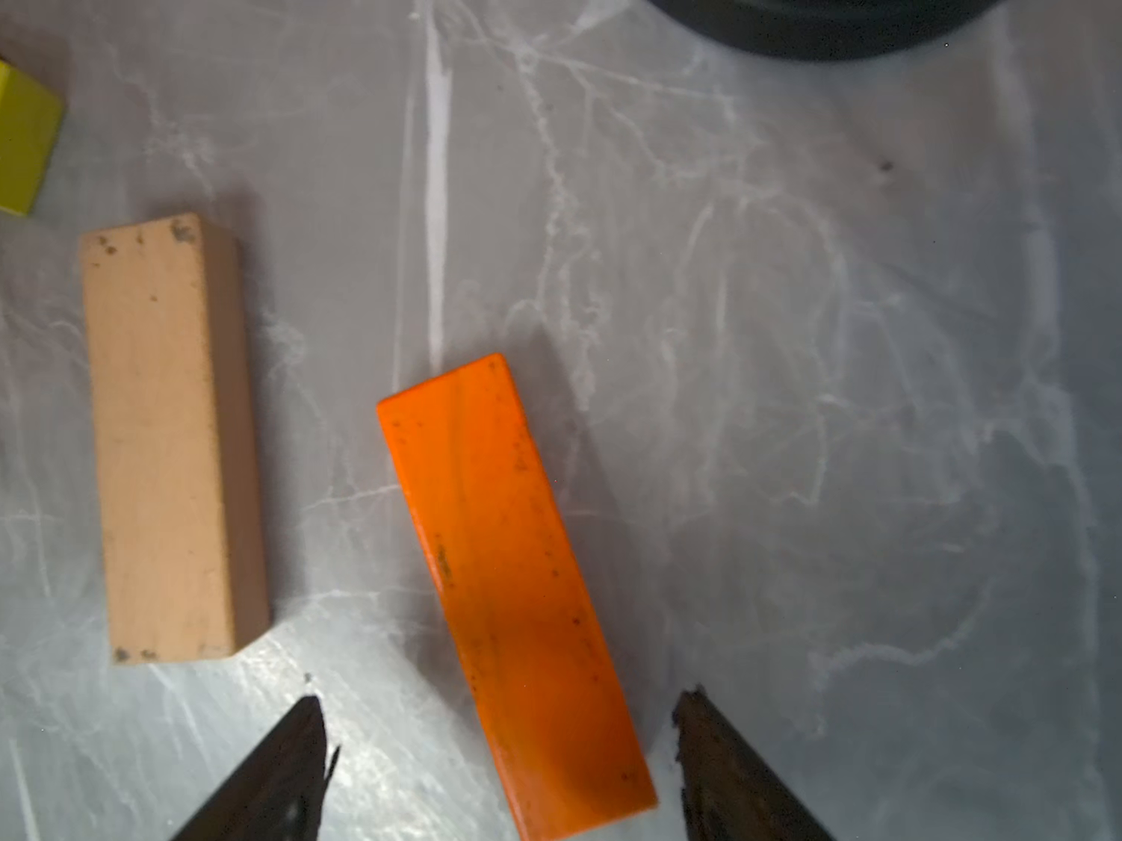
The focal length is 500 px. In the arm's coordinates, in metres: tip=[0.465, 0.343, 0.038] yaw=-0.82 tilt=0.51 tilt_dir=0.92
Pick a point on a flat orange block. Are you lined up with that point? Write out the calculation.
Flat orange block: pixel (517, 599)
Going straight down, the gripper lands at: (509, 704)
Error right in the image ≈ 0.001 m
Error up in the image ≈ 0.019 m
Image right, in the arm's axes = (cos(yaw), sin(yaw)) = (cos(-0.82), sin(-0.82)) = (0.682, -0.731)
Image up, in the arm's axes = (-sin(yaw), cos(yaw)) = (0.731, 0.682)
Move = error right × image right + error up × image up = 0.001 × (0.682, -0.731) + 0.019 × (0.731, 0.682) = (0.015, 0.012) m
Target = tip + move = (0.465, 0.343) + (0.015, 0.012) = (0.480, 0.355) m
Distance to move = √(0.015² + 0.012²) = 0.019 m
Lined up (within 0.02 m)? 0.019 < 0.02, so yes
